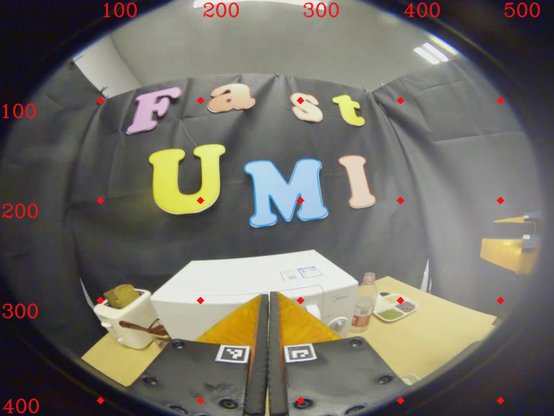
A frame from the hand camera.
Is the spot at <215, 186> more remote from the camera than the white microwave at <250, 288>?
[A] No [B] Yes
B
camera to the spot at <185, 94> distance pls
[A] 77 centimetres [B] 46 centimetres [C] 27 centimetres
A
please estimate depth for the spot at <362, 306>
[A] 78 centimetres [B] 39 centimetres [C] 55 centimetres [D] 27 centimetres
B
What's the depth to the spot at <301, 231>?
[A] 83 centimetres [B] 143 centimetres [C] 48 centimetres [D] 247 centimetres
A
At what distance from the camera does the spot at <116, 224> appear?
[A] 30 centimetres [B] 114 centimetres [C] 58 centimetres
C
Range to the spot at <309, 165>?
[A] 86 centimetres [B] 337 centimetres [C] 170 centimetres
A
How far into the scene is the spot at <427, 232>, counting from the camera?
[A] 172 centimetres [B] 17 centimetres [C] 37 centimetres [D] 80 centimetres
D
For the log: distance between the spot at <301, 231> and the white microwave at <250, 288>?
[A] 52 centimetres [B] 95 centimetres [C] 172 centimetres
A
